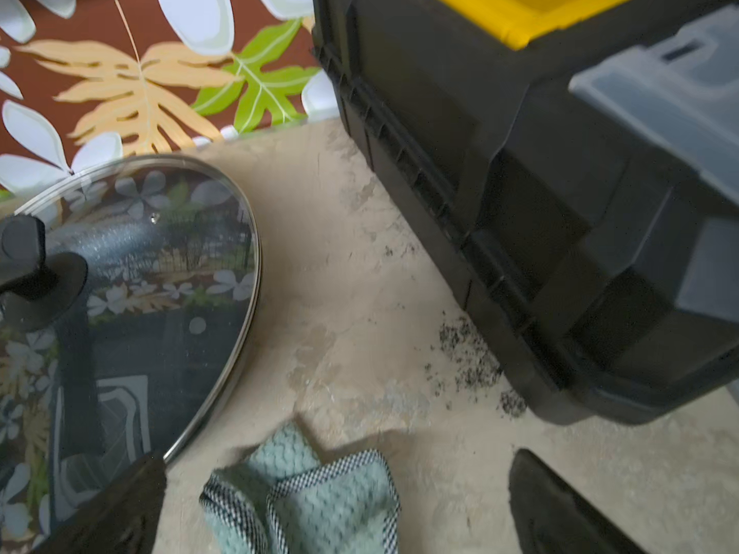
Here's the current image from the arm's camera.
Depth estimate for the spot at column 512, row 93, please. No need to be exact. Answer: The depth is 17 cm.
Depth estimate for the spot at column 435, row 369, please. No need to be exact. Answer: The depth is 29 cm.
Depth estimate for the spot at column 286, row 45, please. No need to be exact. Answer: The depth is 43 cm.
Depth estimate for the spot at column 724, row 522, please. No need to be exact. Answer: The depth is 23 cm.
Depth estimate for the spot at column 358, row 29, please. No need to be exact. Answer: The depth is 27 cm.
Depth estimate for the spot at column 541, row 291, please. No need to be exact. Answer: The depth is 17 cm.
